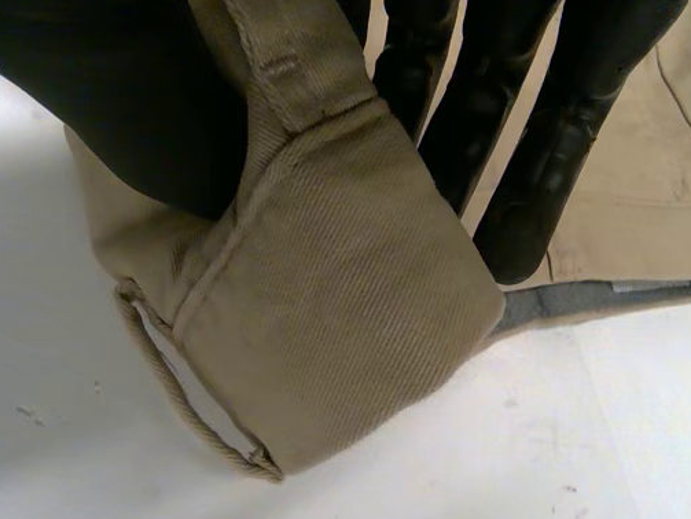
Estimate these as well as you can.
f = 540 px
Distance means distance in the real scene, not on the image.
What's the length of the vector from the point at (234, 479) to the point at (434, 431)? 2.9 inches
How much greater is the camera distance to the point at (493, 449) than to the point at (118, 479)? 2.5 inches
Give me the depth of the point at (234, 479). 5.9 inches
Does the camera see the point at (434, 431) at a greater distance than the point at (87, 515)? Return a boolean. true
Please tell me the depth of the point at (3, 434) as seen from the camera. 5.0 inches
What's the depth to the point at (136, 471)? 5.4 inches
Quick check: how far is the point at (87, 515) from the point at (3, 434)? 1.1 inches
